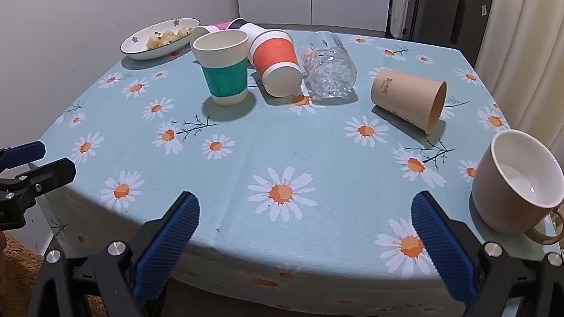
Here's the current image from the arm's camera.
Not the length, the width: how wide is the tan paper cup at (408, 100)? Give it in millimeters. 57 millimeters
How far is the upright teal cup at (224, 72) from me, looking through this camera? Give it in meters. 0.322 meters
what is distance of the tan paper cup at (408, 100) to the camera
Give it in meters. 0.297 meters
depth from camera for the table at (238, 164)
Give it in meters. 0.280 meters
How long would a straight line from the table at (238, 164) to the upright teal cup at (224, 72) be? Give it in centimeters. 12.2 centimeters
